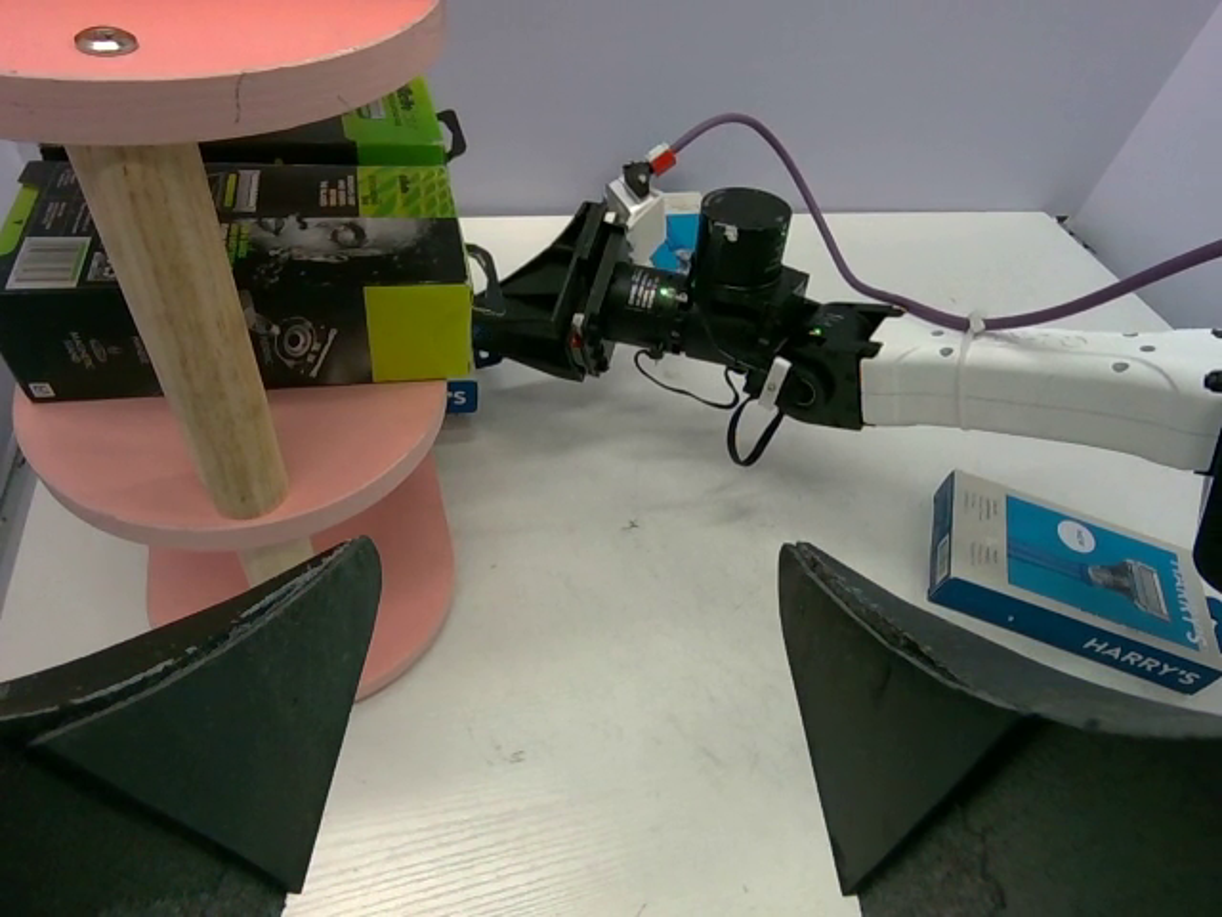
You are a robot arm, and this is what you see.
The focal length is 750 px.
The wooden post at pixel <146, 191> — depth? 18.4 cm.
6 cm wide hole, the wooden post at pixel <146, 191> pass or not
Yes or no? Yes.
